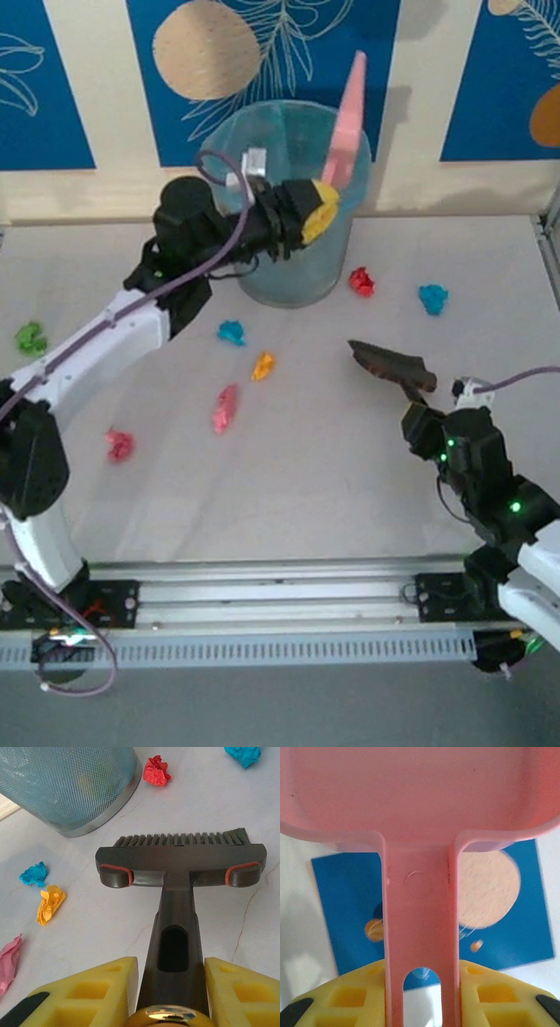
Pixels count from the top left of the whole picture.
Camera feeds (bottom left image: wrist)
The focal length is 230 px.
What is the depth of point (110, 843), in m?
0.357
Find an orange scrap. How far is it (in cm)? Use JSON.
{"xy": [50, 903], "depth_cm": 33.1}
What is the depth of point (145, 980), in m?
0.081
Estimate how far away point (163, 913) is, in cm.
11.4
